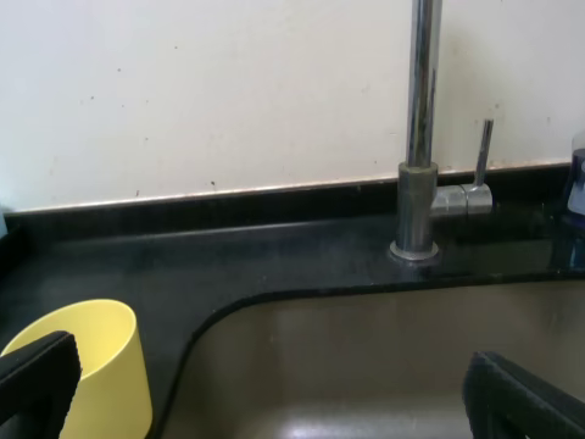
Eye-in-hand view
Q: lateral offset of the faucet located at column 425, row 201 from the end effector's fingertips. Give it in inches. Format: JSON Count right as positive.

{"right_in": 5.6}

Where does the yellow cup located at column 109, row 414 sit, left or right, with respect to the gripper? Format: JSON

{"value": "left"}

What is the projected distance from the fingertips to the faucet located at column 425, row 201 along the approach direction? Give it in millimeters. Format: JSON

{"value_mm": 280}

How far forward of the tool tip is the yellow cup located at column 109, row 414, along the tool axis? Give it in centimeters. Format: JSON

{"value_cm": 7.1}

